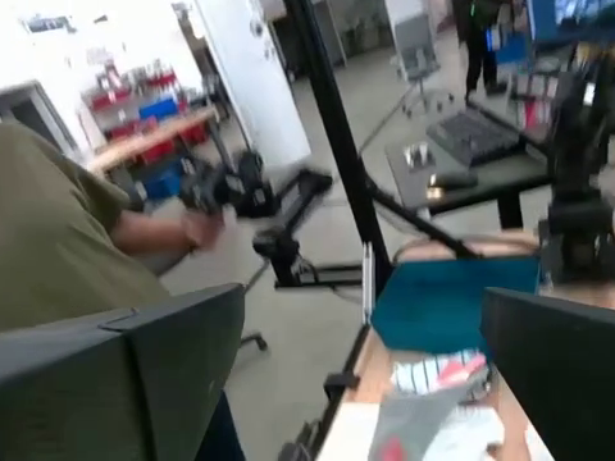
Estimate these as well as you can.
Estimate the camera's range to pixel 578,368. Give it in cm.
The depth is 7.2cm.
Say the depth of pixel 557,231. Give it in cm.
The depth is 67.8cm.
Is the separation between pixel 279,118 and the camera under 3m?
No
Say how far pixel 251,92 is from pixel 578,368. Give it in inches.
approx 201.3in
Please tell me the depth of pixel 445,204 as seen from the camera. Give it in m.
Pixel 445,204 sits about 1.014m away.
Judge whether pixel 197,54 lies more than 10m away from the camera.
No
